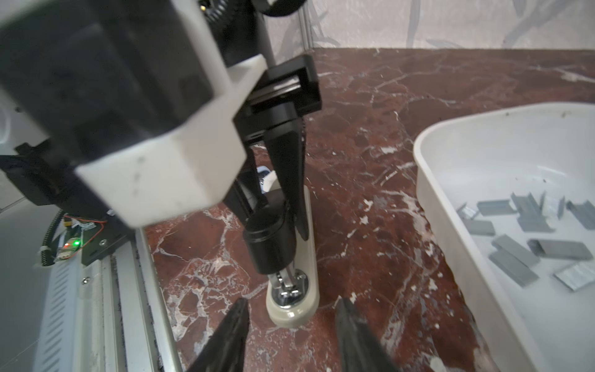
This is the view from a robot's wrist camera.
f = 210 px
Told to pick the object farther left in the photo, which should the robot choose: the staples seen at (516, 250) or the stapler seen at (292, 303)?

The stapler.

Which would a vertical shutter slit moving right-to-left across the frame expose last, the stapler seen at (292, 303) or the staples seen at (516, 250)?

The stapler.

